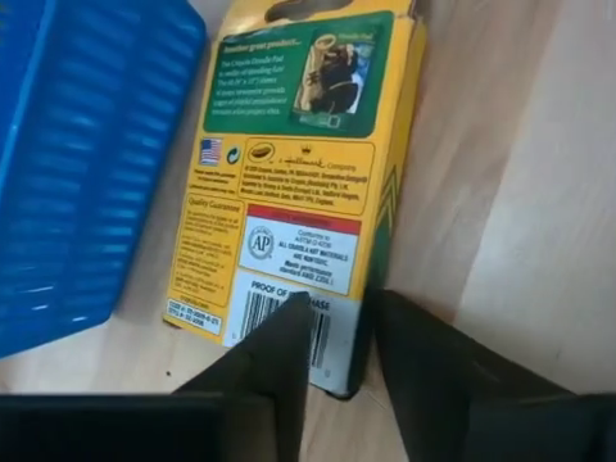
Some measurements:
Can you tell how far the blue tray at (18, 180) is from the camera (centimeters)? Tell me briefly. Approximately 11.9 centimeters.
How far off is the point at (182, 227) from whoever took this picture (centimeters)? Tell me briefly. 13.0 centimeters from the camera.
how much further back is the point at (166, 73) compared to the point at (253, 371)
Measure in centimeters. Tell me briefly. 8.3 centimeters behind.
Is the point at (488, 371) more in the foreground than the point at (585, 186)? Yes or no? Yes.
